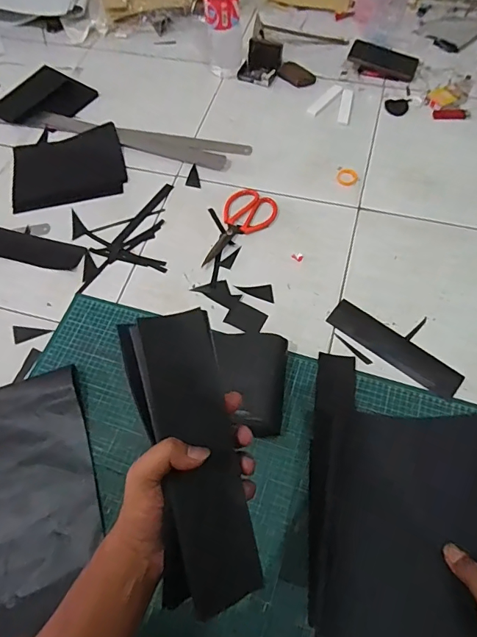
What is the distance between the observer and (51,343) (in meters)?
0.784

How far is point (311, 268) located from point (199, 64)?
0.696 metres

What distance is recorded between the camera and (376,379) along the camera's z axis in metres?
0.723

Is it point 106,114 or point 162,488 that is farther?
point 106,114

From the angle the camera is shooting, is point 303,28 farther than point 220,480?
Yes

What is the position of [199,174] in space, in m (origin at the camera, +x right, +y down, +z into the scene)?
(-0.086, -0.317, 0.958)

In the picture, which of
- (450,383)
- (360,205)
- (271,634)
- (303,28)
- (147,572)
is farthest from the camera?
(303,28)

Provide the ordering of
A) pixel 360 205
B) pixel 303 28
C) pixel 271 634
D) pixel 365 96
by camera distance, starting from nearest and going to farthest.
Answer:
pixel 271 634
pixel 360 205
pixel 365 96
pixel 303 28

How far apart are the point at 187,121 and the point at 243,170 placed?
227 millimetres

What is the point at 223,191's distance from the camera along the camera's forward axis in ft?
3.052

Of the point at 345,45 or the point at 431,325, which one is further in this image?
the point at 345,45

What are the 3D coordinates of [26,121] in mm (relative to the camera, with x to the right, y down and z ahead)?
(-524, -485, 1071)

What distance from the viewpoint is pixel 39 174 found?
3.248 feet

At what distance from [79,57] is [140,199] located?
0.570 m

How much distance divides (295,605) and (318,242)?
60.4 centimetres

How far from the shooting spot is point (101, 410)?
72.9cm

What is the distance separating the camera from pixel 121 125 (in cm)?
103.8

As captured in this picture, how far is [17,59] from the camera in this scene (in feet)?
4.041

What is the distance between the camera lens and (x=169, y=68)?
1152 mm

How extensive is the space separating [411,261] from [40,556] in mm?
781

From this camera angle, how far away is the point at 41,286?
0.838m

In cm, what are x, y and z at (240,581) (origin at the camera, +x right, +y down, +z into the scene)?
(0.2, 20.4, 33.9)

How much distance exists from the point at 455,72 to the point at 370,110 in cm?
25.9
